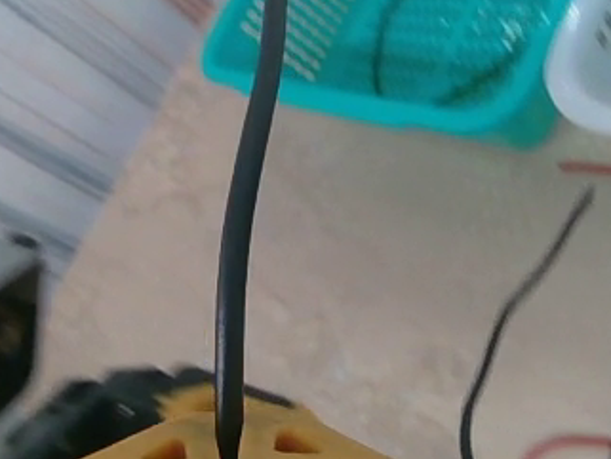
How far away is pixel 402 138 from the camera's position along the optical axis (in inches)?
21.56

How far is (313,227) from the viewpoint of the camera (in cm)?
56.4

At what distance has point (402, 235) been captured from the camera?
0.517 metres

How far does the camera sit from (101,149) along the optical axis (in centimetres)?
78.1

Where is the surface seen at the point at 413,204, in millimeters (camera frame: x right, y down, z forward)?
(73, -18, 521)

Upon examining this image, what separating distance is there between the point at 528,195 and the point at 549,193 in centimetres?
1.3

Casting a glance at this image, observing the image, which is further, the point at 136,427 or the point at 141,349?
the point at 141,349

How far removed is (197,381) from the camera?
231mm

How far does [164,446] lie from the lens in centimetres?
8.3

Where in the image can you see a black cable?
(238,202)

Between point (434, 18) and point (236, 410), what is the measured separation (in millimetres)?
522

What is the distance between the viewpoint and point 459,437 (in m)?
0.445

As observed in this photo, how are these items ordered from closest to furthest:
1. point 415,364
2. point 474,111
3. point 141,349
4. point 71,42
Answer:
point 474,111, point 415,364, point 141,349, point 71,42

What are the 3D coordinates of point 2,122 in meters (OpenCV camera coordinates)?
(-0.293, -0.103, 0.695)

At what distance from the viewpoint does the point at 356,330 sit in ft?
1.672

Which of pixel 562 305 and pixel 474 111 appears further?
pixel 562 305

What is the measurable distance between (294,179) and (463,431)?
23.4 cm

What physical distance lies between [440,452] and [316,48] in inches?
12.53
